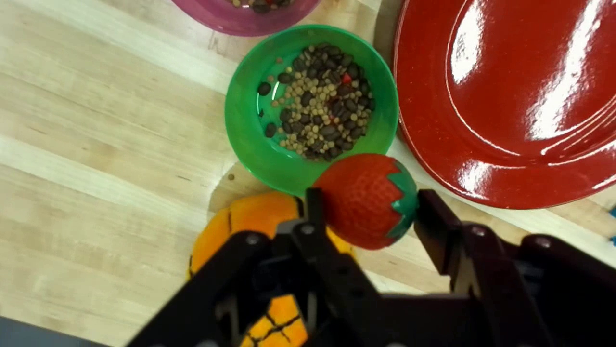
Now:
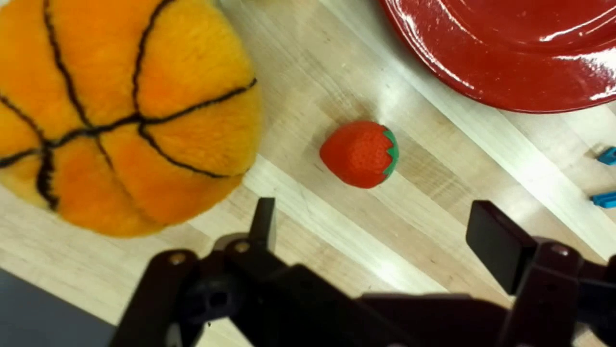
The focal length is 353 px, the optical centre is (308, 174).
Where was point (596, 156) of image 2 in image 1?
[609, 210]
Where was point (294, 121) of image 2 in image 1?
hidden
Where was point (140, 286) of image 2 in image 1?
on the gripper
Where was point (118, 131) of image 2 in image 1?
[291, 325]
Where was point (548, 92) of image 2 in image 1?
[558, 190]
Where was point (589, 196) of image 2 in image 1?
[609, 238]
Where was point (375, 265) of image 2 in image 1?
hidden
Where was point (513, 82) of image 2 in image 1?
[530, 189]
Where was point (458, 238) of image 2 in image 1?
hidden
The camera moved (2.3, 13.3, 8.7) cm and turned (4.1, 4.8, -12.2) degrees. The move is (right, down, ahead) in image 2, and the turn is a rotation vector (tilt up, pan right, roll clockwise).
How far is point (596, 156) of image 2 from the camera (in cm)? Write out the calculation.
Match in image 1: (609, 210)
Lens distortion: small
With the camera's turn undone = (609, 210) rotated by (-4.1, -4.8, 12.2) degrees = (550, 290)
Shift in y = 290 - 156 = 134 px
Pixels from centre = 290 - 174 = 116 px
Depth = (focal length * move down - pixels from centre * move ahead) / shift = (353 * 13.3 - 116 * 8.7) / 134 = (4694.9 - 1009.2) / 134 = 3685.7 / 134 = 27.5 cm
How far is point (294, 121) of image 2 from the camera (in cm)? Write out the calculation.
Match in image 1: hidden, so can't triangulate
Estimated depth: about 25.4 cm
